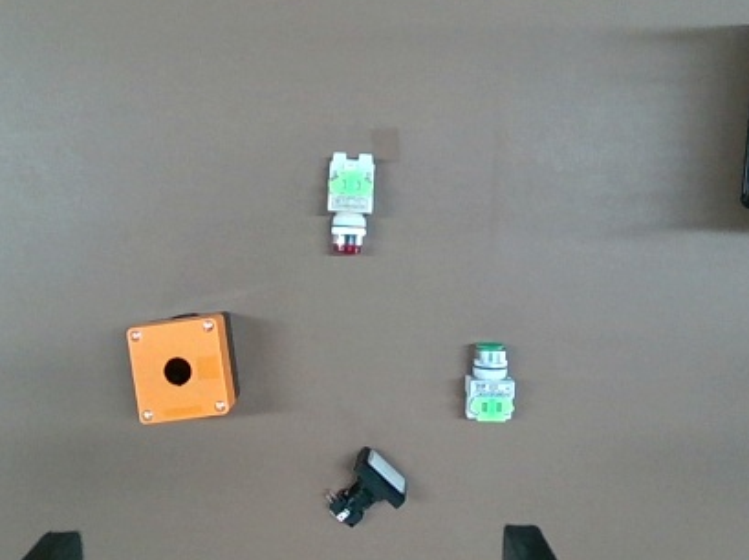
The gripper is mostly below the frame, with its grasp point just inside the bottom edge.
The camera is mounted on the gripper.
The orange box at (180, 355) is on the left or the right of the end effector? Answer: left
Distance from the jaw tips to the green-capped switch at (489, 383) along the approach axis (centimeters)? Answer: 42.1
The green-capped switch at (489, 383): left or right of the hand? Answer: right
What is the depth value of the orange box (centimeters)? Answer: 55.5
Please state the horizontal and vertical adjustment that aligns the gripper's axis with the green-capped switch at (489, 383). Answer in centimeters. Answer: 13.2 to the right, 6.3 down
